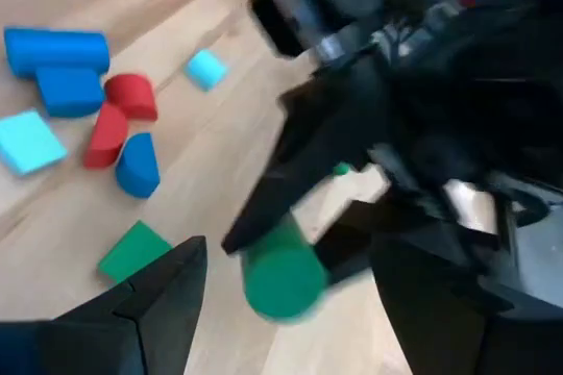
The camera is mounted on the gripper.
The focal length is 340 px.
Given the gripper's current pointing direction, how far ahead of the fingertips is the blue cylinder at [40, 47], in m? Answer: 0.146
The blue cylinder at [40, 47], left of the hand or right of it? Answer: left
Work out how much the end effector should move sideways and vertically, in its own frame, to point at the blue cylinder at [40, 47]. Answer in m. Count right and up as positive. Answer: -0.151, 0.065
